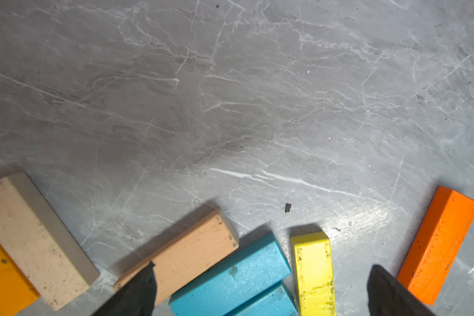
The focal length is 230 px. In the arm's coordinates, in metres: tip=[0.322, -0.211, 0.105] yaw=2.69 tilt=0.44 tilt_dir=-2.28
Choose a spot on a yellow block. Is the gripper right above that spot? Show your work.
Yellow block: pixel (311, 246)
Going straight down, the gripper lands at: (251, 209)
Error right in the image ≈ 0.045 m
Error up in the image ≈ -0.024 m
Image right, in the arm's axes = (cos(yaw), sin(yaw)) = (cos(2.69), sin(2.69)) = (-0.900, 0.436)
Image up, in the arm's axes = (-sin(yaw), cos(yaw)) = (-0.436, -0.900)
Move = error right × image right + error up × image up = 0.045 × (-0.900, 0.436) + (-0.024) × (-0.436, -0.900) = (-0.030, 0.041) m
Goal = tip + move = (0.322, -0.211) + (-0.030, 0.041) = (0.292, -0.170) m
Distance to move = √((-0.030)² + 0.041²) = 0.051 m
Lined up (within 0.02 m)? 0.051 ≥ 0.02, so no
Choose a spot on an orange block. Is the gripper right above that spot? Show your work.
Orange block: pixel (451, 212)
Going straight down, the gripper lands at: (251, 209)
Error right in the image ≈ 0.163 m
Error up in the image ≈ -0.003 m
Image right, in the arm's axes = (cos(yaw), sin(yaw)) = (cos(2.69), sin(2.69)) = (-0.900, 0.436)
Image up, in the arm's axes = (-sin(yaw), cos(yaw)) = (-0.436, -0.900)
Move = error right × image right + error up × image up = 0.163 × (-0.900, 0.436) + (-0.003) × (-0.436, -0.900) = (-0.145, 0.074) m
Goal = tip + move = (0.322, -0.211) + (-0.145, 0.074) = (0.177, -0.137) m
Distance to move = √((-0.145)² + 0.074²) = 0.163 m
Lined up (within 0.02 m)? 0.163 ≥ 0.02, so no
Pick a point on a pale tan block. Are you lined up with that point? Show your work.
Pale tan block: pixel (10, 206)
Going straight down, the gripper lands at: (251, 209)
Error right in the image ≈ -0.159 m
Error up in the image ≈ 0.012 m
Image right, in the arm's axes = (cos(yaw), sin(yaw)) = (cos(2.69), sin(2.69)) = (-0.900, 0.436)
Image up, in the arm's axes = (-sin(yaw), cos(yaw)) = (-0.436, -0.900)
Move = error right × image right + error up × image up = -0.159 × (-0.900, 0.436) + 0.012 × (-0.436, -0.900) = (0.138, -0.080) m
Goal = tip + move = (0.322, -0.211) + (0.138, -0.080) = (0.460, -0.291) m
Distance to move = √(0.138² + (-0.080)²) = 0.160 m
Lined up (within 0.02 m)? 0.160 ≥ 0.02, so no
